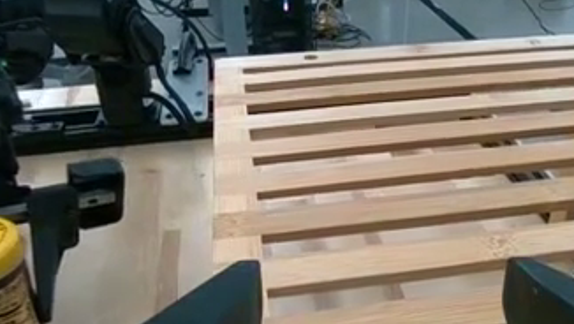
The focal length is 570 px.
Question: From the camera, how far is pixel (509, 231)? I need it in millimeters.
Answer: 188 mm

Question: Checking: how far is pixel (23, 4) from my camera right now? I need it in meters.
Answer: 0.445 m

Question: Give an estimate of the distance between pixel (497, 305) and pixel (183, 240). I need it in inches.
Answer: 14.0 in

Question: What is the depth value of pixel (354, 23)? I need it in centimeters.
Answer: 352.1 cm

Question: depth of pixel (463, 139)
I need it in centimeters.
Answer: 24.8 cm

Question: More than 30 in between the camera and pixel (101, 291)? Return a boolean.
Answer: False

